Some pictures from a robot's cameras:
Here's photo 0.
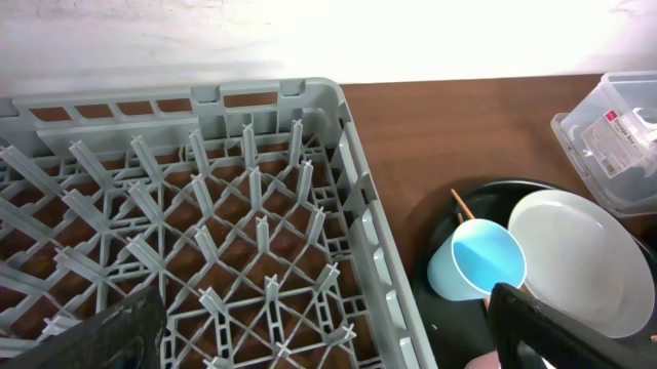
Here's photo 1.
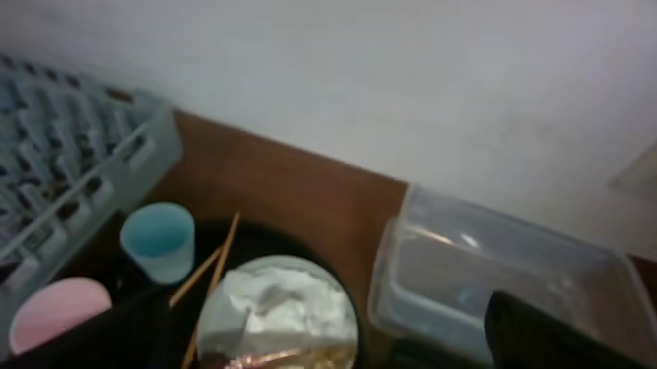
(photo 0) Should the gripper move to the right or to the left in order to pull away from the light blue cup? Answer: left
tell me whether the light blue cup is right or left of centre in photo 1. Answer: left
